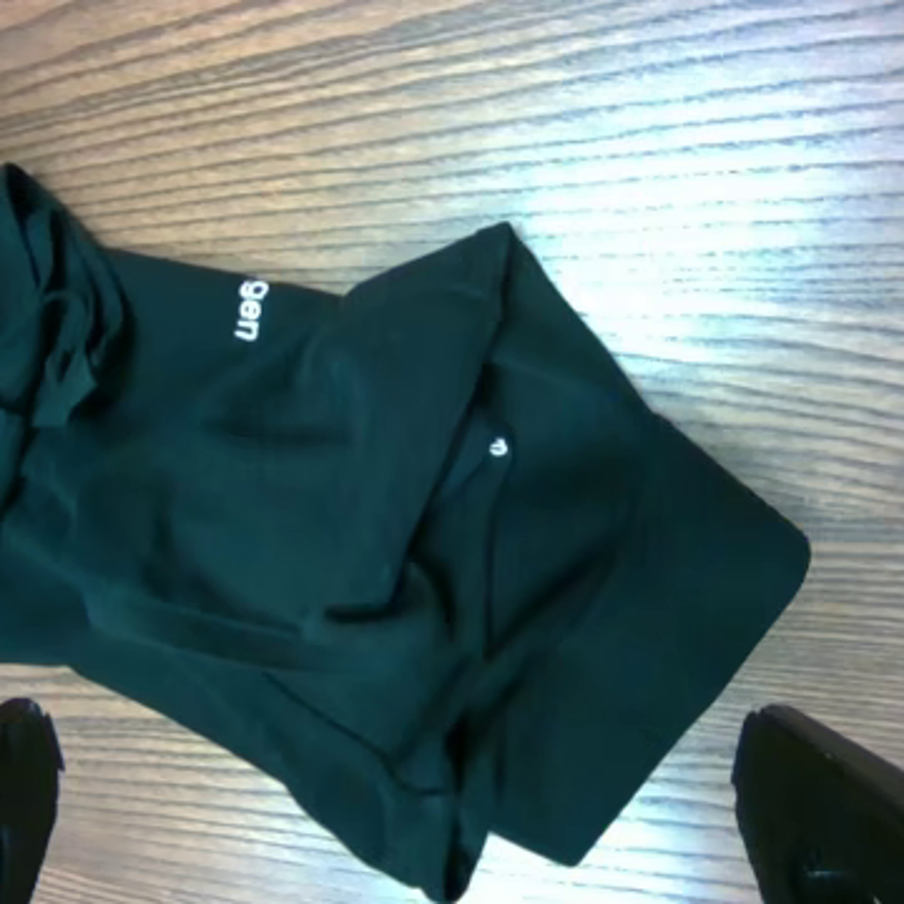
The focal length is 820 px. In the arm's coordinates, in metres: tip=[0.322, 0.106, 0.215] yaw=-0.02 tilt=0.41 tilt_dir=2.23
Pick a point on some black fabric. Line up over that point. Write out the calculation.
Black fabric: pixel (355, 526)
Where the gripper would land: (545, 485)
Error right in the image ≈ -0.067 m
Error up in the image ≈ -0.016 m
Image right, in the arm's axes = (cos(yaw), sin(yaw)) = (cos(-0.02), sin(-0.02)) = (1.000, -0.020)
Image up, in the arm's axes = (-sin(yaw), cos(yaw)) = (0.020, 1.000)
Move = error right × image right + error up × image up = -0.067 × (1.000, -0.020) + (-0.016) × (0.020, 1.000) = (-0.067, -0.015) m
Target = tip + move = (0.322, 0.106) + (-0.067, -0.015) = (0.255, 0.091) m
Length of the move = √((-0.067)² + (-0.015)²) = 0.069 m
Already lined up (within 0.02 m)? 0.069 ≥ 0.02, so no
